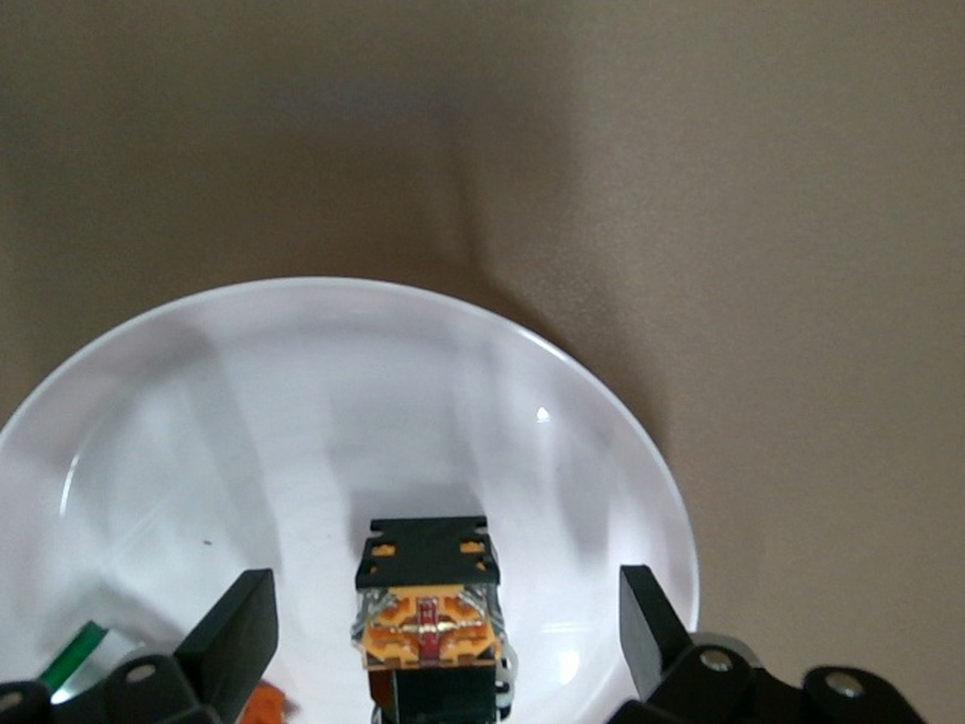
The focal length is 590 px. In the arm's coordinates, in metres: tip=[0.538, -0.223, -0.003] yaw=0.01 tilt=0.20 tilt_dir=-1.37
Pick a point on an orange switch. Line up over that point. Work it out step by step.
Orange switch: at (425, 604)
Spot straight below the gripper: (447, 576)
Offset right in the image ≈ -0.004 m
Offset up in the image ≈ 0.015 m (as if seen from straight overhead; perspective puts the point's pixel below the landing spot)
Image right, in the arm's axes = (cos(yaw), sin(yaw)) = (cos(0.01), sin(0.01)) = (1.000, 0.010)
Image up, in the arm's axes = (-sin(yaw), cos(yaw)) = (-0.010, 1.000)
Move = offset right × image right + offset up × image up = -0.004 × (1.000, 0.010) + 0.015 × (-0.010, 1.000) = (-0.004, 0.015) m
New position = tip + move = (0.538, -0.223) + (-0.004, 0.015) = (0.534, -0.208) m
Distance to move = √((-0.004)² + 0.015²) = 0.016 m
Lined up to begin with (within 0.02 m)? 0.016 < 0.02, so yes
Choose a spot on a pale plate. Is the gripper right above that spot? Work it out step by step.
Pale plate: at (302, 392)
Spot straight below the gripper: (447, 576)
Offset right in the image ≈ -0.033 m
Offset up in the image ≈ 0.057 m
Image right, in the arm's axes = (cos(yaw), sin(yaw)) = (cos(0.01), sin(0.01)) = (1.000, 0.010)
Image up, in the arm's axes = (-sin(yaw), cos(yaw)) = (-0.010, 1.000)
Move = offset right × image right + offset up × image up = -0.033 × (1.000, 0.010) + 0.057 × (-0.010, 1.000) = (-0.034, 0.057) m
New position = tip + move = (0.538, -0.223) + (-0.034, 0.057) = (0.504, -0.166) m
Distance to move = √((-0.034)² + 0.057²) = 0.066 m
Lined up (within 0.02 m)? 0.066 ≥ 0.02, so no
